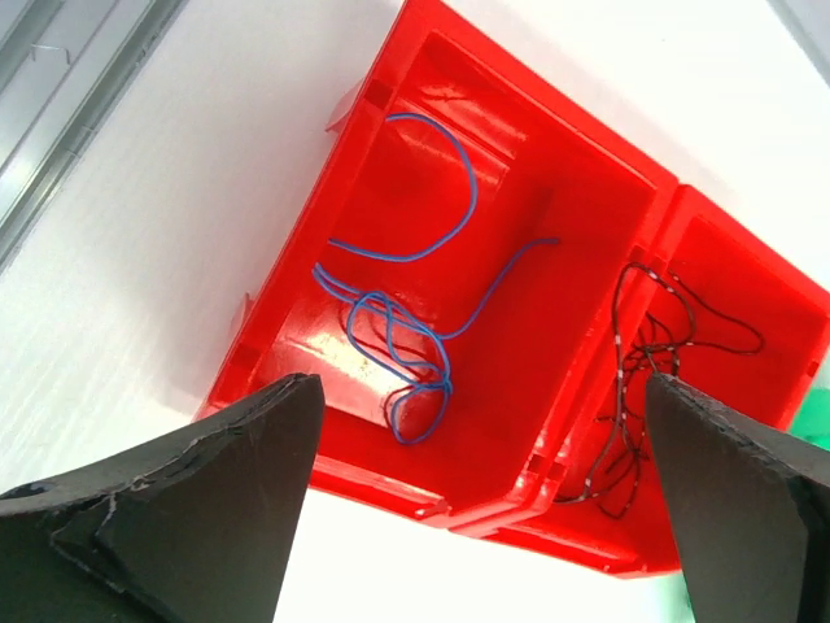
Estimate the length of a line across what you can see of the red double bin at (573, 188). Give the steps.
Physical size ≈ 17.8 cm
Edge pixels: (402, 514), (637, 150)
Size in the image = sqrt((637 - 402)^2 + (514 - 150)^2) = 433 px
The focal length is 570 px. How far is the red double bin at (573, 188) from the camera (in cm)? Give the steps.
Distance = focal length * physical size / size in the image = 570 * 17.8 / 433 = 23.4 cm
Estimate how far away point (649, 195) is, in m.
0.214
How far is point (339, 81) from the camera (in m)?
0.238
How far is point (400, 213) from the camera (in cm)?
25.5
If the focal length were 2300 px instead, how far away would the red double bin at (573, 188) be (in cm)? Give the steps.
Distance = focal length * physical size / size in the image = 2300 * 17.8 / 433 = 94.5 cm
